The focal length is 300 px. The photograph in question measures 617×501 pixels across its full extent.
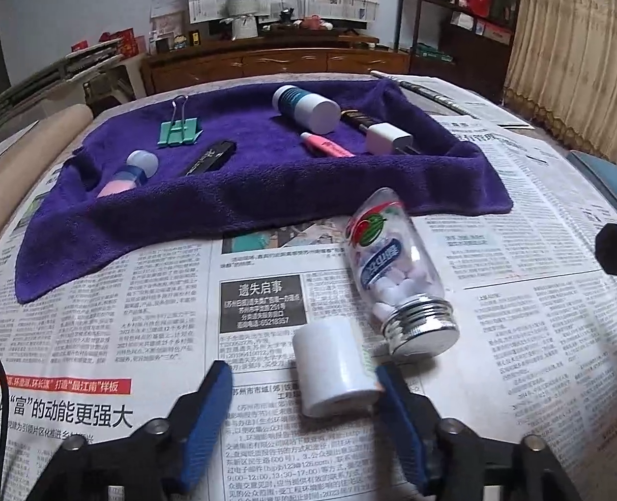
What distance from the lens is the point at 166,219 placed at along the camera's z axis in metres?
0.164

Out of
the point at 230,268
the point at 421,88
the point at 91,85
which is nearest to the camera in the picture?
the point at 230,268

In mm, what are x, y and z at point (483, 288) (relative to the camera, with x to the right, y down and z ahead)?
(101, 19, 153)

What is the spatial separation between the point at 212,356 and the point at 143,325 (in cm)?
4.4

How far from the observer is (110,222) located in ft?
0.514

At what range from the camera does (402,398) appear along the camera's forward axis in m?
0.083

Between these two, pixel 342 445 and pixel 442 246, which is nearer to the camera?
pixel 342 445

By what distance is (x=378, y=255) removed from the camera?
13.1cm

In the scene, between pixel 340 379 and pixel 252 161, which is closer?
pixel 340 379

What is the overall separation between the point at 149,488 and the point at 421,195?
0.202m

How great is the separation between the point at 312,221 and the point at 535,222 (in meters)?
0.190

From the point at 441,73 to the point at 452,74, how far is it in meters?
0.106

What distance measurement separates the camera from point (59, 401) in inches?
3.88

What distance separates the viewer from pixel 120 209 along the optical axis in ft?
0.507

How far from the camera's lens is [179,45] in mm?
1562

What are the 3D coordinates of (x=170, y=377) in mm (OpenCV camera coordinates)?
(-62, 55, 115)

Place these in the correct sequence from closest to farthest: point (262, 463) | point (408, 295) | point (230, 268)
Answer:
point (262, 463) → point (408, 295) → point (230, 268)

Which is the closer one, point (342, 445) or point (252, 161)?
point (342, 445)

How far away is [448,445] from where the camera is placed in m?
0.061

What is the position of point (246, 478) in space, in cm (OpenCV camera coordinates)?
(-2.3, 8.4, 8.8)

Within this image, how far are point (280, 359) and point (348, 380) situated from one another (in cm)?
4.1

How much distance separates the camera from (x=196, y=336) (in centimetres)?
13.1

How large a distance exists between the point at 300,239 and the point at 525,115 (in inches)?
114.83
